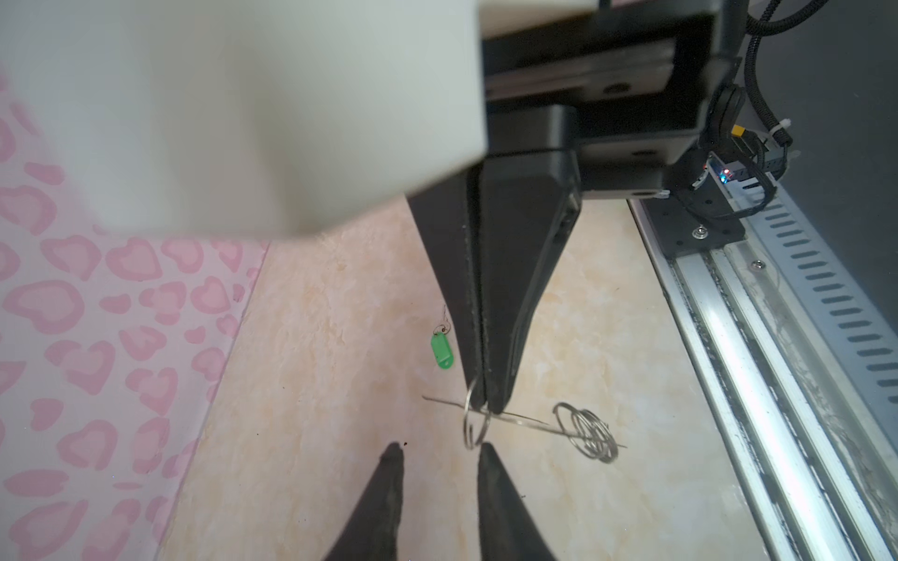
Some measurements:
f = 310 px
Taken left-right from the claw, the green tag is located 14 millimeters right.
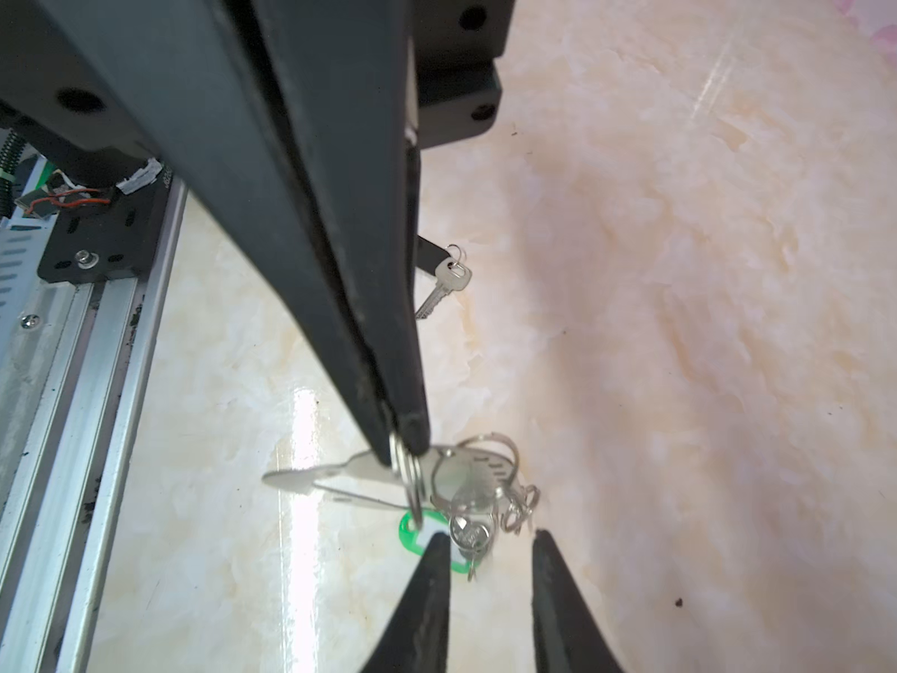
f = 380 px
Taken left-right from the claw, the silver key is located 23 millimeters left.
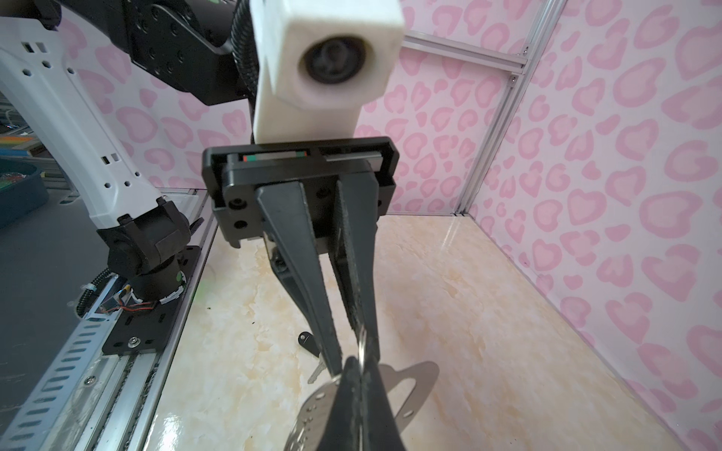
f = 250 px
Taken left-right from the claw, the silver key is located 62 millimeters left.
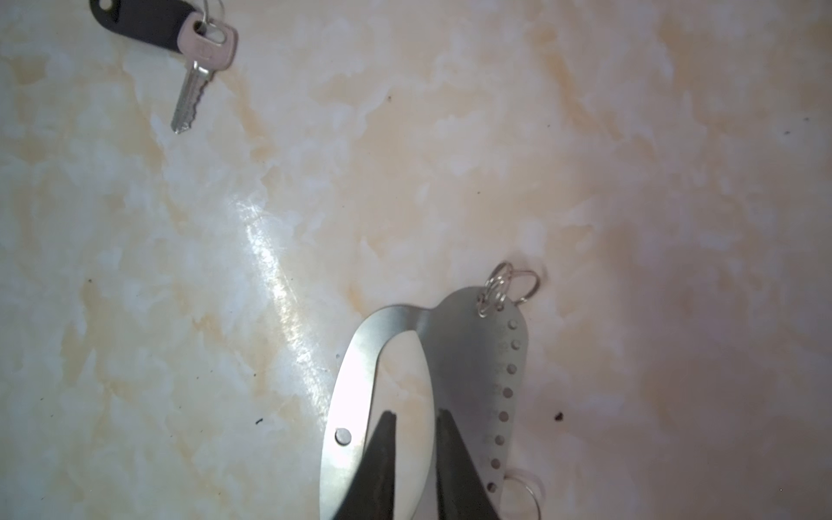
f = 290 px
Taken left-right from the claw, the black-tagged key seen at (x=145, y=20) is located 123 millimeters left.
